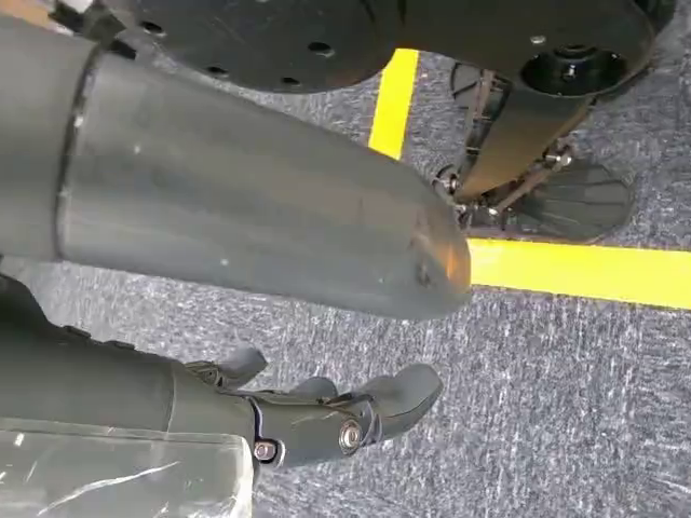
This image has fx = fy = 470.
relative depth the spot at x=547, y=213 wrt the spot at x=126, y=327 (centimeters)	-44.3
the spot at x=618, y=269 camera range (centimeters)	57.3
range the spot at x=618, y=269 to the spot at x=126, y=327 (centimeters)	97.2
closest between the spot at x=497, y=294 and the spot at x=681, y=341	spot at x=681, y=341
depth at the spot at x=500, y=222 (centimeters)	64.3
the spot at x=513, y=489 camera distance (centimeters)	57.9
